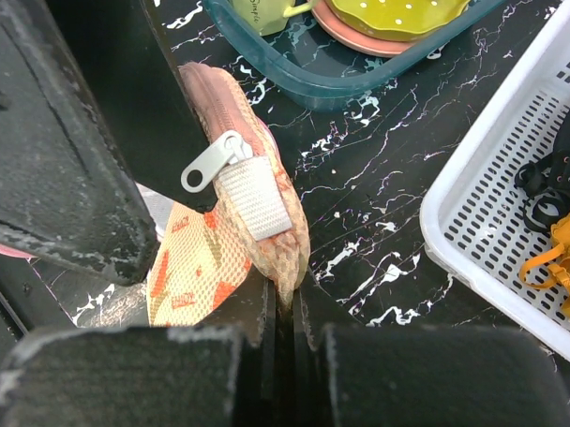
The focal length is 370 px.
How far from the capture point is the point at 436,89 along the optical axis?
43.3 centimetres

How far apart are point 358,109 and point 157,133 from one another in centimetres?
34.4

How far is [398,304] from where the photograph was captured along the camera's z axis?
35.2 centimetres

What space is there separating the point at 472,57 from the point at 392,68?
0.608 ft

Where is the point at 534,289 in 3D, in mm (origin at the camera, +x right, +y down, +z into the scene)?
(245, 75, 353)

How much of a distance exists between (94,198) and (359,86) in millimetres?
305

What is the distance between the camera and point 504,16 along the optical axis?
474mm

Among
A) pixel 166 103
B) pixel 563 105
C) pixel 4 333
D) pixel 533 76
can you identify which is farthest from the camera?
pixel 563 105

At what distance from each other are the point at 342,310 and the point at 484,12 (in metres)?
0.403

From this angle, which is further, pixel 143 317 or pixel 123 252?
pixel 143 317

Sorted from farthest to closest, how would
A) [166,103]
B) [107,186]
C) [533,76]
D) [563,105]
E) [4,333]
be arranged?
[563,105], [533,76], [4,333], [166,103], [107,186]

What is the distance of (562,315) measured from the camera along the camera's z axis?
1.138 ft

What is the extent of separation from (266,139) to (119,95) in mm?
47

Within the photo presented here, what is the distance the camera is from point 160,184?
0.381 feet

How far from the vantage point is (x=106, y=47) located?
109mm

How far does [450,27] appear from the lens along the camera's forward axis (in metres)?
0.354

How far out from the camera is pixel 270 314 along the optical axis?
9.2 centimetres

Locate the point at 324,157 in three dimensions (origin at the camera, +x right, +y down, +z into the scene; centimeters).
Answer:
(4.3, -6.1, 39.9)

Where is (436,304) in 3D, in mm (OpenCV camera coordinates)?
(147, 89, 353)

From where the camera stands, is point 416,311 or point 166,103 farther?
point 416,311

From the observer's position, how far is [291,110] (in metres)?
0.417

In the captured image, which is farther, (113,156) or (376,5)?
(376,5)
